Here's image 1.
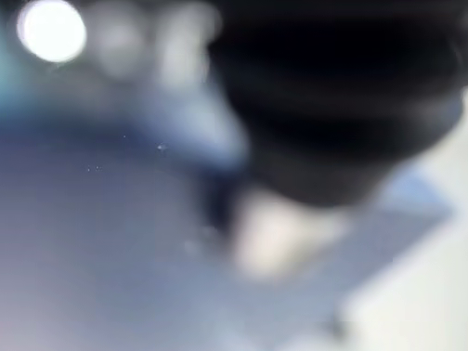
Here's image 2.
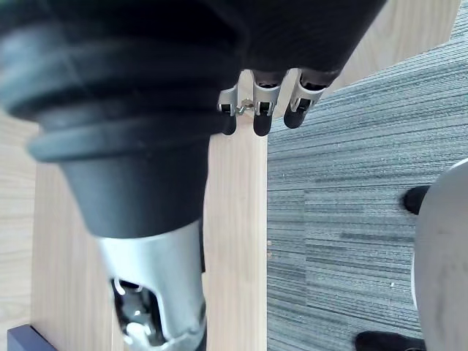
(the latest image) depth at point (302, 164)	61.7 cm
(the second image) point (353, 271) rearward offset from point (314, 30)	46.0 cm
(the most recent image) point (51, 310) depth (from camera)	40.0 cm
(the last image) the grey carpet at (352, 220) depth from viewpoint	53.4 cm
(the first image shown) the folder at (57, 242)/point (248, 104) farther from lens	The folder at (57, 242)
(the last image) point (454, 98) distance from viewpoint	44.6 cm
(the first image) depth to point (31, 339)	7.1 cm
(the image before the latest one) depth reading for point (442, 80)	6.5 cm
